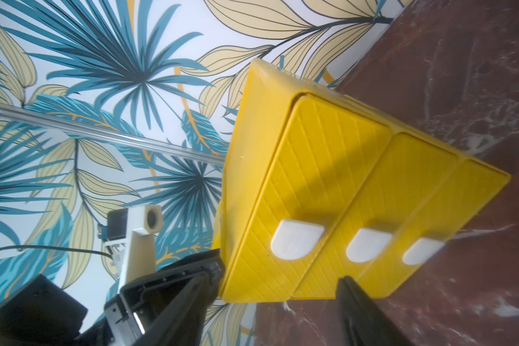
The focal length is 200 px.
How far must you still advance to be level with the white tab handle?
Answer:
About 5 cm
Is the white tab handle positioned to the left or right of the gripper in this frame?
Answer:
Right
